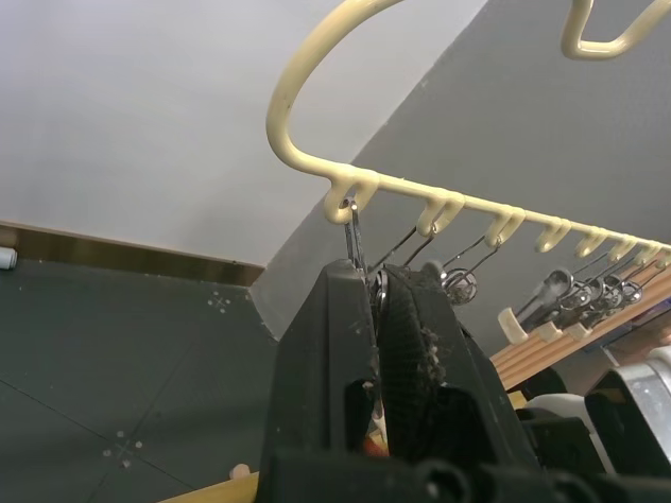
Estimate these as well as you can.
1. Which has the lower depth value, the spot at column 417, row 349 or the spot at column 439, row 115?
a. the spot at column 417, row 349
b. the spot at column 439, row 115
a
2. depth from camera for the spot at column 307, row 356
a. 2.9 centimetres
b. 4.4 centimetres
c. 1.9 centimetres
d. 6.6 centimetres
d
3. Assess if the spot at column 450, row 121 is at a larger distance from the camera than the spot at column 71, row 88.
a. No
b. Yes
b
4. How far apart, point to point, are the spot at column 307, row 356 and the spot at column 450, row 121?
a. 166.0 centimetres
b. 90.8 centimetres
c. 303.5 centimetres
b
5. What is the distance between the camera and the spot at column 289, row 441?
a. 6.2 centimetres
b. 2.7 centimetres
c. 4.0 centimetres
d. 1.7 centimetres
a
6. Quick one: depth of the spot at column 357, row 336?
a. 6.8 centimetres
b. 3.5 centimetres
a
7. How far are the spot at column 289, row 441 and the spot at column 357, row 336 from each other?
1.9 centimetres
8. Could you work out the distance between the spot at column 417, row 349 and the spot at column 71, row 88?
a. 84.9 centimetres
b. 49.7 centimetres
a
